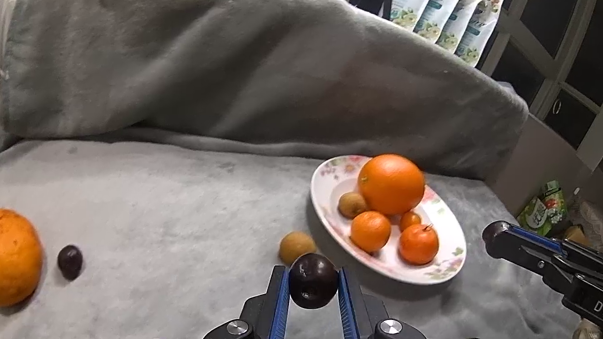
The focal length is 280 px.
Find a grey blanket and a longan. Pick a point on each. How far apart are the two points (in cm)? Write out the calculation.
Grey blanket: pixel (160, 228), depth: about 20.5 cm
Longan: pixel (294, 246), depth: about 21.5 cm
Difference in the image plane: about 11.2 cm
Depth difference = 21.5 - 20.5 = 1.0 cm
Straight-line distance = sqrt(difference in the image plane^2 + depth difference^2) = sqrt(11.2^2 + 1.0^2) = 11.2 cm
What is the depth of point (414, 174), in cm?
28.0
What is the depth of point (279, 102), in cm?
30.1
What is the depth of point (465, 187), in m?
0.45
